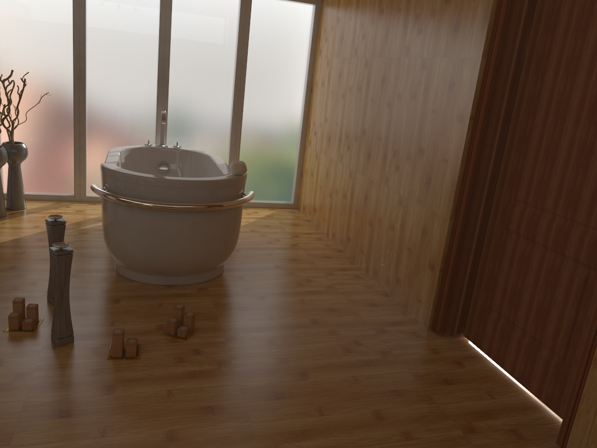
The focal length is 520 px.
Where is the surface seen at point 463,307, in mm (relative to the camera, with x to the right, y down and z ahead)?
(909, 457, 2844)

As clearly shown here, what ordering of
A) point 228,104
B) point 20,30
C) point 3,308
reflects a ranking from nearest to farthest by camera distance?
point 3,308, point 20,30, point 228,104

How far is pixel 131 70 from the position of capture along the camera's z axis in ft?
14.8

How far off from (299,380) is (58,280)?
1.16 metres

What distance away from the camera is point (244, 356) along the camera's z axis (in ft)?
8.09

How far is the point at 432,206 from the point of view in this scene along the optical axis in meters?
2.93

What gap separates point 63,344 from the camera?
7.79 ft

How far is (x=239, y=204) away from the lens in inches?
119

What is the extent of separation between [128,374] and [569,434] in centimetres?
181

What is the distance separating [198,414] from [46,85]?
3.49 meters

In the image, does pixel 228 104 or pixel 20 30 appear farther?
pixel 228 104

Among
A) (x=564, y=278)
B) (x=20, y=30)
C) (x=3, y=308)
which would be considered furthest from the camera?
(x=20, y=30)

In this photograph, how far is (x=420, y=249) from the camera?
10.0 feet

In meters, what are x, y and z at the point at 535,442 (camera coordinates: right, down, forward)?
(0.95, 0.88, 2.08)

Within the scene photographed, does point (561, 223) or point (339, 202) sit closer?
point (561, 223)

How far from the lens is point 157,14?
175 inches

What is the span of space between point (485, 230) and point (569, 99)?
2.57 feet

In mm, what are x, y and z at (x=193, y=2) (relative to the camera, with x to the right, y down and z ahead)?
(-912, -1928, 4505)

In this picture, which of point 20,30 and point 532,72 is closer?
point 532,72

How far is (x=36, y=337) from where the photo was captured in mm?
2420

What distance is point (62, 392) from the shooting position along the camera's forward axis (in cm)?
205

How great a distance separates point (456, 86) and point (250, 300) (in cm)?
166

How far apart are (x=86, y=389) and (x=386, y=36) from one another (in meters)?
2.82
